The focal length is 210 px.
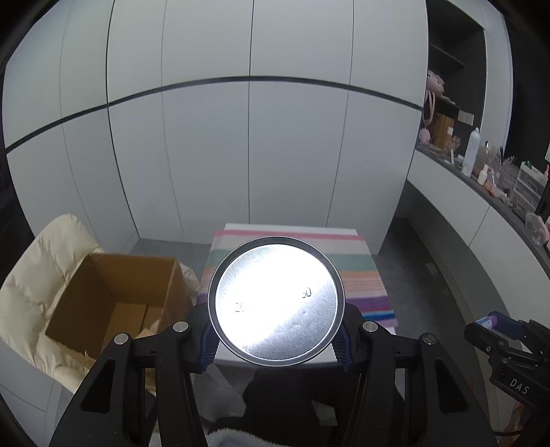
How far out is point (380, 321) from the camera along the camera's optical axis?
1.654ft

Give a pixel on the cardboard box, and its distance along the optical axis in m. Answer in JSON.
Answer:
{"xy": [113, 296], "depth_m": 0.503}

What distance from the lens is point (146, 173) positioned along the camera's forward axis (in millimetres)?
1086

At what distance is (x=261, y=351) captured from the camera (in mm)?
74

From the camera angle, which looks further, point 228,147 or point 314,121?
point 228,147

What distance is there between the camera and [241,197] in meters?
1.169

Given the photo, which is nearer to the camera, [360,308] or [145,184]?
[360,308]

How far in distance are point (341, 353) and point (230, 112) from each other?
1051 millimetres

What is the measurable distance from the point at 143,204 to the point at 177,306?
1.121 m

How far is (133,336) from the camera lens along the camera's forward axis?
44.6 cm

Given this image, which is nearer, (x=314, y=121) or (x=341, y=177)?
(x=314, y=121)

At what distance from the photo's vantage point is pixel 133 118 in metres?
0.871

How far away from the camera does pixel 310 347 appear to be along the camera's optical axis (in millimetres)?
74

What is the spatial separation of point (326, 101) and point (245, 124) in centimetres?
40.2

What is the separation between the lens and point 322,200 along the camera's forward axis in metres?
1.158

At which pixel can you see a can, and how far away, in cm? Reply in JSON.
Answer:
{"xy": [276, 301], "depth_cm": 8.4}

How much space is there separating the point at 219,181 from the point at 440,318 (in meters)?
1.571

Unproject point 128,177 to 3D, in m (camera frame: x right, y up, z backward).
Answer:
(-0.940, 0.357, -1.101)

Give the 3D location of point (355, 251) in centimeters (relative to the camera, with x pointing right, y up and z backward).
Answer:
(30.0, -6.7, -73.8)
